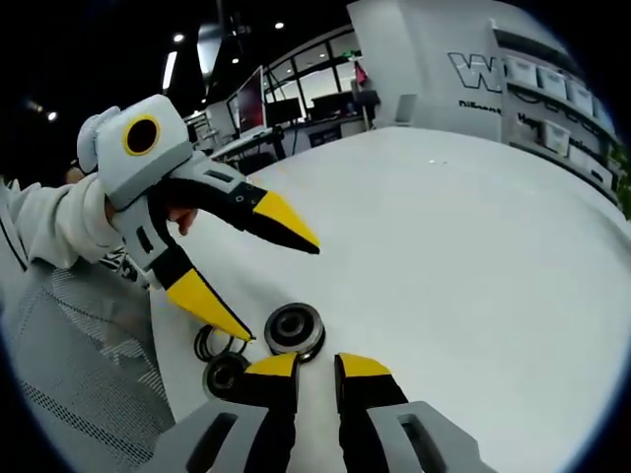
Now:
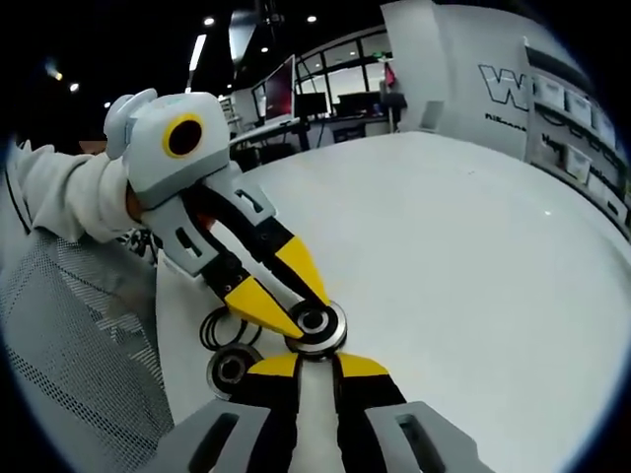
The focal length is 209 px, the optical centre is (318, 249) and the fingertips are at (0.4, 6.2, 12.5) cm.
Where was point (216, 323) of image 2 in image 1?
[207, 337]
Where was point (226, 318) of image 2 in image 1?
[215, 331]
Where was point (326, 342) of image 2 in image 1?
[303, 343]
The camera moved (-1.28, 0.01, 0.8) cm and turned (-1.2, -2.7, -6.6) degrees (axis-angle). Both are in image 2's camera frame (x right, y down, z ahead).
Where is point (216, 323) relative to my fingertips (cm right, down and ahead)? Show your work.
Same point in image 1: (207, 337)
Lens distortion: too large to triangulate
Depth ≈ 15.6 cm
Right of the camera ≈ -8.8 cm
Down from the camera ≈ 6.4 cm
Offset = (right, down, depth) − fingertips = (-8.8, 6.4, 15.6) − (0.4, 6.2, 12.5) = (-9.2, 0.2, 3.1) cm
Between the fingers? no
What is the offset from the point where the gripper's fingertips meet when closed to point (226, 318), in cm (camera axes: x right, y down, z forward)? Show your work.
Same point in image 1: (215, 331)
Lens distortion: too large to triangulate
Depth ≈ 16.0 cm
Right of the camera ≈ -7.9 cm
Down from the camera ≈ 6.0 cm
Offset = (right, down, depth) − fingertips = (-7.9, 6.0, 16.0) − (0.4, 6.2, 12.5) = (-8.3, -0.2, 3.5) cm
Between the fingers? no
